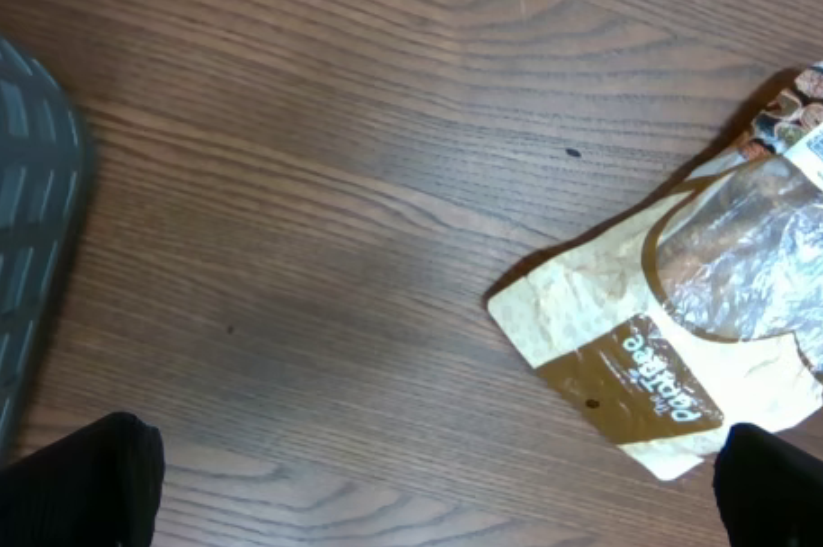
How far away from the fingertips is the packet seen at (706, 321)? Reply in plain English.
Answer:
Distance from the fingertips to the packet: 226 mm.
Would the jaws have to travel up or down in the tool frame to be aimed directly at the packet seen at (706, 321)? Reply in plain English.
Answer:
Shift down.
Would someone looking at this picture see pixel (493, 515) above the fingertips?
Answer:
No.
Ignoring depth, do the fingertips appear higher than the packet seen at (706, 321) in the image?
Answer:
No.
